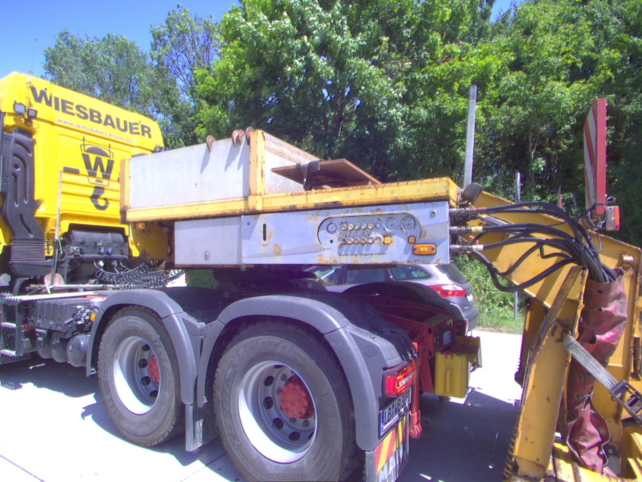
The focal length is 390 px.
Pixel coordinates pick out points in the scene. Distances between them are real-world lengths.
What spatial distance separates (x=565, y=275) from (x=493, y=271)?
32 cm

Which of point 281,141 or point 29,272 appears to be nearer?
point 281,141

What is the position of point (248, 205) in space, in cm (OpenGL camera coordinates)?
(-47, 22, -252)

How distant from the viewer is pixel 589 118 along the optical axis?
186 centimetres

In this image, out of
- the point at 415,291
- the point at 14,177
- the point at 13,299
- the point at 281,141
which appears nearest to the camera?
the point at 281,141

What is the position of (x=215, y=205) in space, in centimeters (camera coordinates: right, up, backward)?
(-69, 22, -252)

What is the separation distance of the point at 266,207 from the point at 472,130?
1.34 m

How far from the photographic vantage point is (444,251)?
2145mm

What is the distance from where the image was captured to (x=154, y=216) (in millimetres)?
2810

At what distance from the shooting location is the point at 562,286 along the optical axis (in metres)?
2.07

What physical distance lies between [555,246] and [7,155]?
5412 millimetres

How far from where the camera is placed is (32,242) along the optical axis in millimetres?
4559

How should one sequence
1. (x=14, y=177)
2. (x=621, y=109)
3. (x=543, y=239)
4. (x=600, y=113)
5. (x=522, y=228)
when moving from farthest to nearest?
1. (x=14, y=177)
2. (x=522, y=228)
3. (x=543, y=239)
4. (x=600, y=113)
5. (x=621, y=109)

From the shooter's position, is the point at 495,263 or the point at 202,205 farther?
the point at 202,205

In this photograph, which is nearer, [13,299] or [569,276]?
[569,276]

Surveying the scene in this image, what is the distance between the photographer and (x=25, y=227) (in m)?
4.53

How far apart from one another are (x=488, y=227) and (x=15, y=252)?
501 cm

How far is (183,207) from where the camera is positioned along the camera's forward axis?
276 cm

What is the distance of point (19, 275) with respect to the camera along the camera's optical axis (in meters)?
4.46

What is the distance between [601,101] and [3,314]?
18.1ft

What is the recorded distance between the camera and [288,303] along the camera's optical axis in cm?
416

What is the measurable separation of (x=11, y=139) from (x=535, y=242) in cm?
535

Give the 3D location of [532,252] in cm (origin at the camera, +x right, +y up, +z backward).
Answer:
(116, -6, -224)
